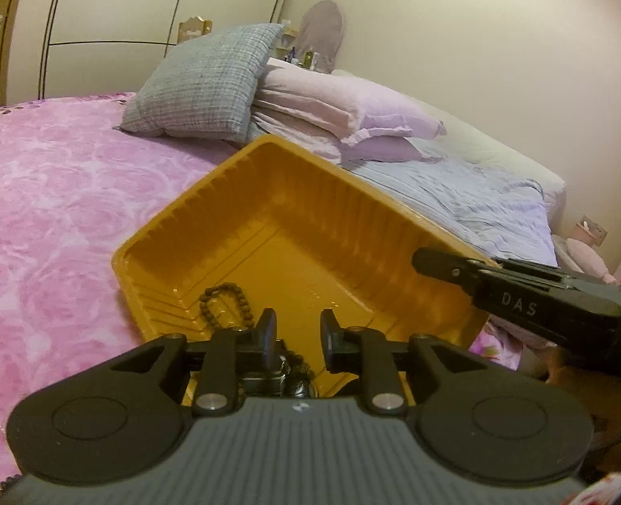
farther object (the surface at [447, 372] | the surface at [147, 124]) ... surface at [147, 124]
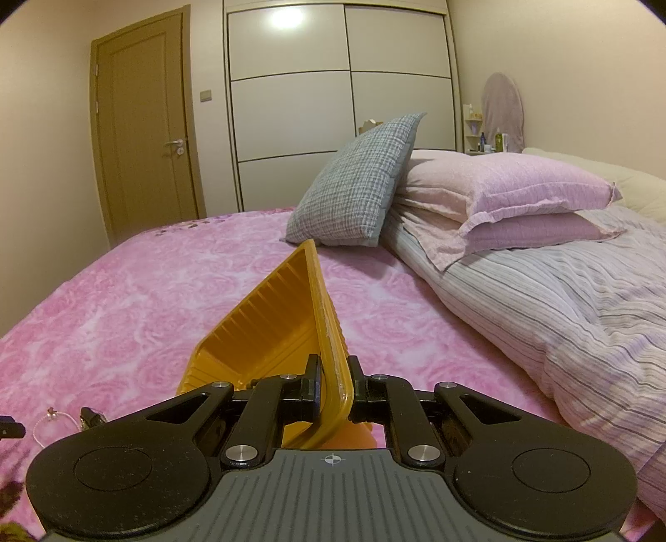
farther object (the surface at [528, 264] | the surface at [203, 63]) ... surface at [203, 63]
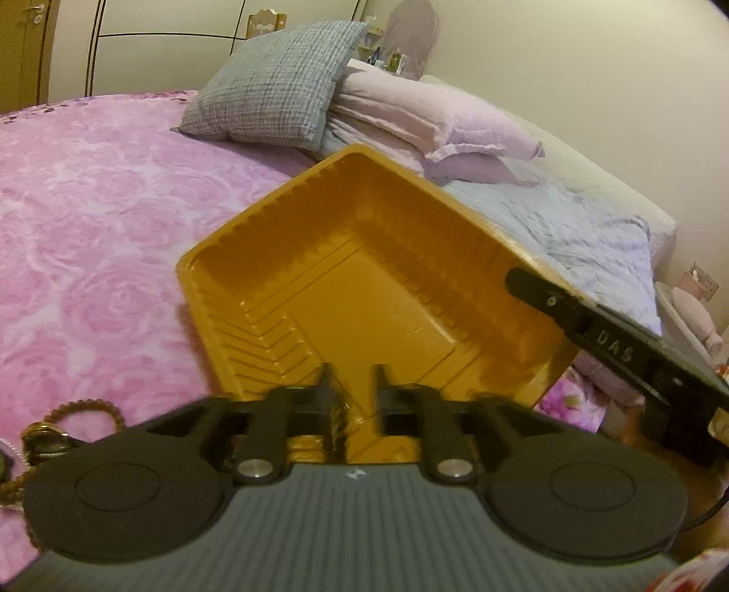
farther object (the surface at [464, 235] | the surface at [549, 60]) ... surface at [549, 60]
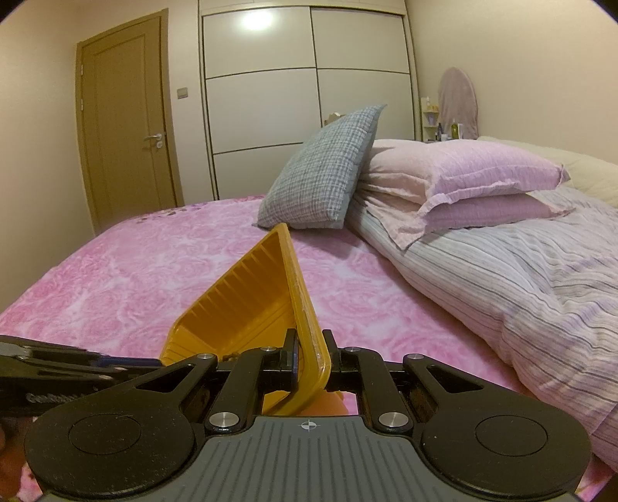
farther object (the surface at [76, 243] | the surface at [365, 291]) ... surface at [76, 243]
